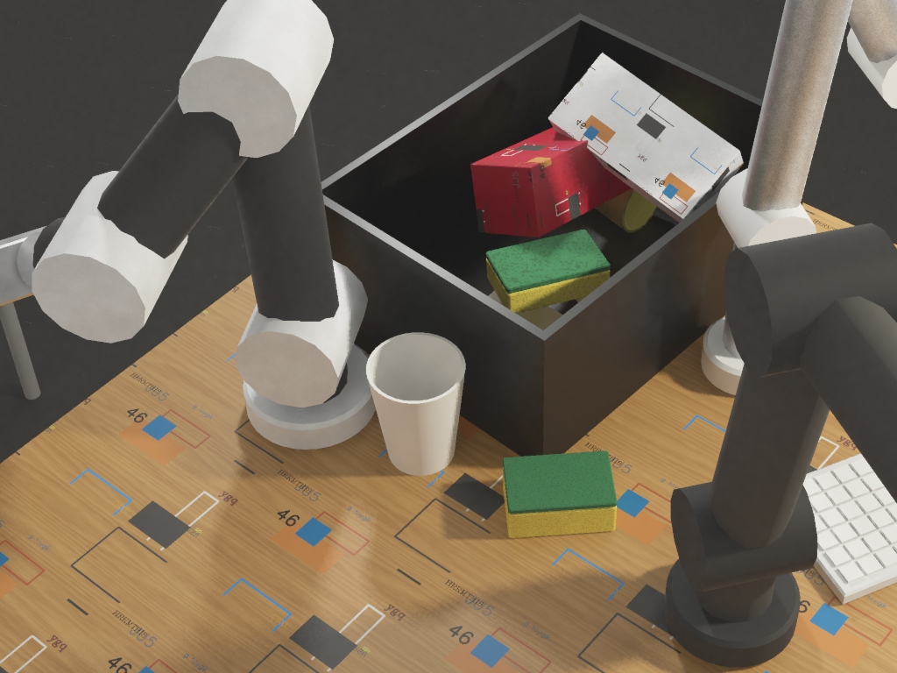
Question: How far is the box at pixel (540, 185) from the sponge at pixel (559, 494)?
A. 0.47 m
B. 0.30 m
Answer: B. 0.30 m

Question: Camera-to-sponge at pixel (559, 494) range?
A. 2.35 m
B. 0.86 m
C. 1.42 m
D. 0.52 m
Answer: C. 1.42 m

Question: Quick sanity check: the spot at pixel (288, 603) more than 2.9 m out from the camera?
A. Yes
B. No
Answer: B. No

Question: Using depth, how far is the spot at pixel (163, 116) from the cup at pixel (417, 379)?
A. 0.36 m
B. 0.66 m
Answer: A. 0.36 m

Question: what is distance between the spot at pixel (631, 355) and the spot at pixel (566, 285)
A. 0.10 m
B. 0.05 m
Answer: A. 0.10 m

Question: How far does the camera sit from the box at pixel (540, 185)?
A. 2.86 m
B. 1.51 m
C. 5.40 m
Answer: B. 1.51 m

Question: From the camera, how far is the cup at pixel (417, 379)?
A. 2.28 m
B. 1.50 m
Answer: B. 1.50 m

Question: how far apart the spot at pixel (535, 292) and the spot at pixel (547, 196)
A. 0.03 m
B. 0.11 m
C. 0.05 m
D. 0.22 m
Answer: B. 0.11 m

